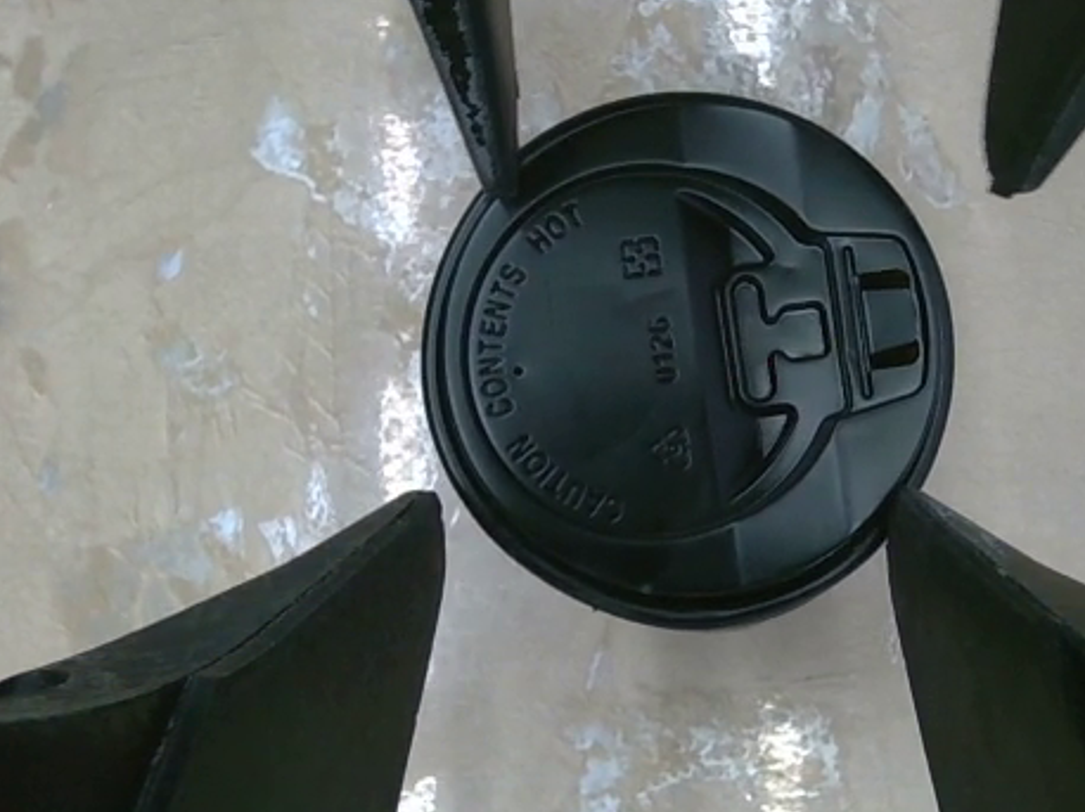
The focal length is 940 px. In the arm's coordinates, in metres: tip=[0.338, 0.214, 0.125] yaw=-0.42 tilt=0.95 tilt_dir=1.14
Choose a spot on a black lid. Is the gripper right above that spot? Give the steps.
Black lid: pixel (688, 349)
Where the gripper would land: (663, 512)
Error right in the image ≈ 0.004 m
Error up in the image ≈ 0.026 m
Image right, in the arm's axes = (cos(yaw), sin(yaw)) = (cos(-0.42), sin(-0.42)) = (0.913, -0.408)
Image up, in the arm's axes = (-sin(yaw), cos(yaw)) = (0.408, 0.913)
Move = error right · image right + error up · image up = 0.004 · (0.913, -0.408) + 0.026 · (0.408, 0.913) = (0.014, 0.022) m
Goal = tip + move = (0.338, 0.214) + (0.014, 0.022) = (0.352, 0.236) m
Length of the move = √(0.014² + 0.022²) = 0.026 m
Lined up (within 0.02 m)? 0.026 ≥ 0.02, so no
